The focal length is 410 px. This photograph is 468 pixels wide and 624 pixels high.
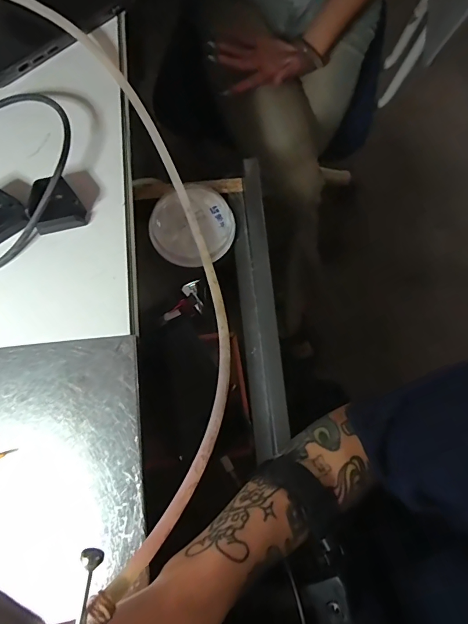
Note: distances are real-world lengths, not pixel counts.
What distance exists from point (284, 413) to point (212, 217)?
0.21 m

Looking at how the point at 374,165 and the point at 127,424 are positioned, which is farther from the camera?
the point at 374,165

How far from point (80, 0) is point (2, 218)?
199mm

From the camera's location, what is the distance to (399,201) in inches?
47.71

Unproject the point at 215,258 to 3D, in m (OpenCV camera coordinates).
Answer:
(-0.019, -0.053, 0.414)

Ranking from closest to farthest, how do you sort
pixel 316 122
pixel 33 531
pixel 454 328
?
1. pixel 33 531
2. pixel 316 122
3. pixel 454 328

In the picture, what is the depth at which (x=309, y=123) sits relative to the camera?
662 millimetres

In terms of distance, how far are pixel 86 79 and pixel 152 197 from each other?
0.12 metres

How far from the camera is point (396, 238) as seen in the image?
48.37 inches

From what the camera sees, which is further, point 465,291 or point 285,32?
point 465,291

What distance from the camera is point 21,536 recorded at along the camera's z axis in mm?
307

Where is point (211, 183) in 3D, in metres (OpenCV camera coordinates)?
(-0.025, -0.136, 0.441)

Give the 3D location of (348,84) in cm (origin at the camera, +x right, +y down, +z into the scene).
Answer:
(19.2, -38.4, 71.9)

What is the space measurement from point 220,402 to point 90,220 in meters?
0.17

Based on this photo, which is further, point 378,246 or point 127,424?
point 378,246

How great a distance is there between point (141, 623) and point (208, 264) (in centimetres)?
22.8

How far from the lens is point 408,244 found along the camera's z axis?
1.23 meters

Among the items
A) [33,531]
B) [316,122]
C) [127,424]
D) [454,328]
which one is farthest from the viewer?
[454,328]

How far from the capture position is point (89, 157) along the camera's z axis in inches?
12.69

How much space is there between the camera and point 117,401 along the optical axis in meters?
0.27

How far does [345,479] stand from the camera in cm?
30.2

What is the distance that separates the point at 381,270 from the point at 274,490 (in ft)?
3.52

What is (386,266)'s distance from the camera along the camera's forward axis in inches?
48.74
